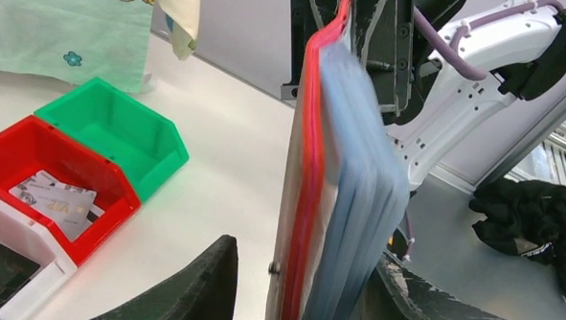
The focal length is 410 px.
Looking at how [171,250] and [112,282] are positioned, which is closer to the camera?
[112,282]

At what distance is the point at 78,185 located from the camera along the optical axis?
1.947 feet

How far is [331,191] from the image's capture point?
3.70 inches

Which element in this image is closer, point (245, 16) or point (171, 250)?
point (171, 250)

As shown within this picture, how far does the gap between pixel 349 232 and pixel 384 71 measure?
0.156 m

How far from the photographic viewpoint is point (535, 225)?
0.809 m

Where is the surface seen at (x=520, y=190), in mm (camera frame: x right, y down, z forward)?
(507, 64, 854)

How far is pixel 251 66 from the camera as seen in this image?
3.146 feet

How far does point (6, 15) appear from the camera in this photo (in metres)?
0.571

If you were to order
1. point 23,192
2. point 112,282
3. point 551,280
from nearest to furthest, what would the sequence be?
point 112,282
point 23,192
point 551,280

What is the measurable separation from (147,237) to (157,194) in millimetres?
78

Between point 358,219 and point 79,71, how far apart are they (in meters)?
0.653

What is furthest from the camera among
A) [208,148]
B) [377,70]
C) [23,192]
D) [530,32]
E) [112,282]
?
[208,148]

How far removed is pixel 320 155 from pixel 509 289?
0.815 m

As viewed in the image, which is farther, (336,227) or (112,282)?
(112,282)

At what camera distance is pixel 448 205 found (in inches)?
33.80

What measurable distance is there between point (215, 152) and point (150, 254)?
0.755ft

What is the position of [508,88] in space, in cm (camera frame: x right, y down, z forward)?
(27.9, -8.8, 50.4)

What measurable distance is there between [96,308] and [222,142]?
35.8cm

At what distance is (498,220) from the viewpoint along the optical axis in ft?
2.665

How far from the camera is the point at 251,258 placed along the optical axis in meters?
0.613

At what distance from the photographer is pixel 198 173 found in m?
0.688

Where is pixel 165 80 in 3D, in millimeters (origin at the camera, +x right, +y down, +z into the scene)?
(-226, -151, 818)
